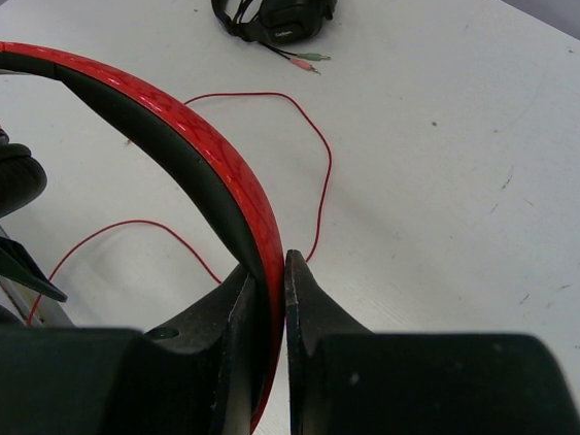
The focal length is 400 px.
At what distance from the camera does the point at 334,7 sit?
53.9 centimetres

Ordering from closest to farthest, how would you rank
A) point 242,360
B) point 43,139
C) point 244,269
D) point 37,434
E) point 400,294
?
point 37,434, point 242,360, point 244,269, point 400,294, point 43,139

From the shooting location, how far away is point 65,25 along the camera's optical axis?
65.7 cm

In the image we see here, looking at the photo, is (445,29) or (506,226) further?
(445,29)

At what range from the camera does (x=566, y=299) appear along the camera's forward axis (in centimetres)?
41.5

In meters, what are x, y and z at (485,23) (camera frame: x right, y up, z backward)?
(0.269, 0.267, -0.544)

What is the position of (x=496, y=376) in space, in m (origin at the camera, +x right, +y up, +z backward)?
(0.017, -0.013, -0.032)

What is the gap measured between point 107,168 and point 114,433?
572mm

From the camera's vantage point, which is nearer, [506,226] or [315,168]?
[506,226]

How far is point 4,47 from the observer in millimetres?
117

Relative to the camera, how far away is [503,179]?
1.535 ft

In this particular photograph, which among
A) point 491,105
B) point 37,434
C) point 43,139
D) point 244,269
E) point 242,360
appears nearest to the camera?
point 37,434

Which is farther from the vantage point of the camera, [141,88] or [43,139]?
[43,139]

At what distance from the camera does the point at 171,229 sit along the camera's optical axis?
19.89 inches

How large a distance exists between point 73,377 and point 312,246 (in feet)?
1.45

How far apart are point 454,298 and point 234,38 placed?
18.44 inches

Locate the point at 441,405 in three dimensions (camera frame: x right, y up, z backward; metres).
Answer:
(0.012, -0.014, -0.031)

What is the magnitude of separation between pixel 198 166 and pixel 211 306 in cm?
3.8

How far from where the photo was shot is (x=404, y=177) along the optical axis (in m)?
0.49

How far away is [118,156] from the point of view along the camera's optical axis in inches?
21.78

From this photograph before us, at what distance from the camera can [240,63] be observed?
1.899 ft

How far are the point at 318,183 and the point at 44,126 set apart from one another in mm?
417

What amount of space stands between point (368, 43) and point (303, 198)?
9.73 inches
